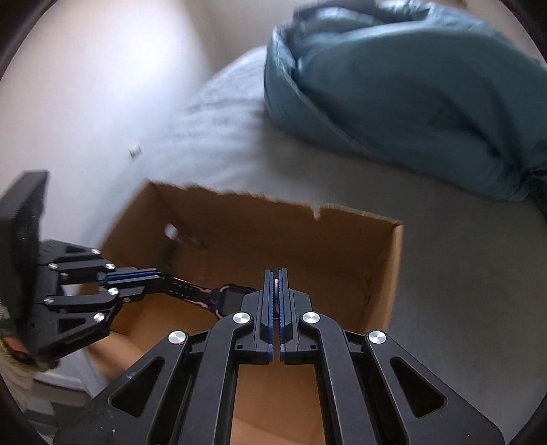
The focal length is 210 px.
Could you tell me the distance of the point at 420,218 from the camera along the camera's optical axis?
0.255m

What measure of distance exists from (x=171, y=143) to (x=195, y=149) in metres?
0.124

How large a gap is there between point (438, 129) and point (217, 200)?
32.4 cm

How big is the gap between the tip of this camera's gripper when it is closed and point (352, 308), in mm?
125

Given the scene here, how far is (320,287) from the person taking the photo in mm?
231

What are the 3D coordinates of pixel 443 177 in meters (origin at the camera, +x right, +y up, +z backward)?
(0.272, 0.081, -0.265)

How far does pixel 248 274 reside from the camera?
0.846ft

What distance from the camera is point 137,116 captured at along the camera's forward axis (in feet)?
3.495

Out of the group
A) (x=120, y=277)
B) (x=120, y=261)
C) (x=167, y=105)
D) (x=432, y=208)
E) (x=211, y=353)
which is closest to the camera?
(x=211, y=353)

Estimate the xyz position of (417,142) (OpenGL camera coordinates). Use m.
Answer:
(0.210, 0.127, -0.252)

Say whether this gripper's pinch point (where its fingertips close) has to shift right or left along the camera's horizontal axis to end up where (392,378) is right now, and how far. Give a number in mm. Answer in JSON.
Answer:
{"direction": "right", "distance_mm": 32}

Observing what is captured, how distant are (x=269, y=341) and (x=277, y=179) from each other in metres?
0.306

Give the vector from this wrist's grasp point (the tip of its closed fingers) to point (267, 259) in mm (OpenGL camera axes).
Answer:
(-16, -4, -134)

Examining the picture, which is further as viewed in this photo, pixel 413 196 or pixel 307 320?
pixel 413 196

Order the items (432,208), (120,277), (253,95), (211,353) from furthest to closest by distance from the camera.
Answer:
(253,95) > (432,208) > (120,277) > (211,353)

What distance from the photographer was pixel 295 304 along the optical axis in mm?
90

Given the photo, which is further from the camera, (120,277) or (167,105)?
(167,105)

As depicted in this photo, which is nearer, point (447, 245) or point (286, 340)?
point (286, 340)

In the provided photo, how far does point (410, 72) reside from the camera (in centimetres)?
18.3

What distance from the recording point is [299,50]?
35.8 centimetres

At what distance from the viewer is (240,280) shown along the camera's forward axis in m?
0.255

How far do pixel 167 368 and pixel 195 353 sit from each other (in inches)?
0.58

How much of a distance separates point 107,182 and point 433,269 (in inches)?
61.81

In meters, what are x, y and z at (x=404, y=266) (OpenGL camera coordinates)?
(0.156, -0.048, -0.225)

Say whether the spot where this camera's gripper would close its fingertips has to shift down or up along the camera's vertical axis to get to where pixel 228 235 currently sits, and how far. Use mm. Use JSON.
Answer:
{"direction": "up", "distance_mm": 26}

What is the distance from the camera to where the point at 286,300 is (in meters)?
0.093

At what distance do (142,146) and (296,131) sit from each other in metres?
1.328
